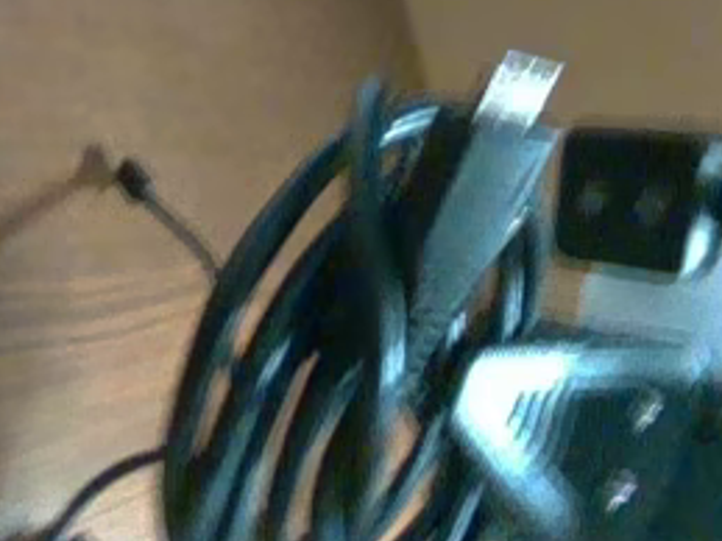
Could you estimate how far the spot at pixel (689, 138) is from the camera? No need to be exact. Estimated at 10 in.
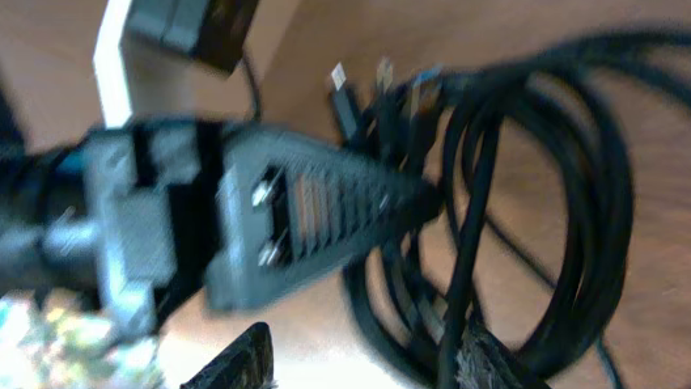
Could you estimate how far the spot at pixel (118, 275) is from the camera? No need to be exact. Estimated at 5 in.
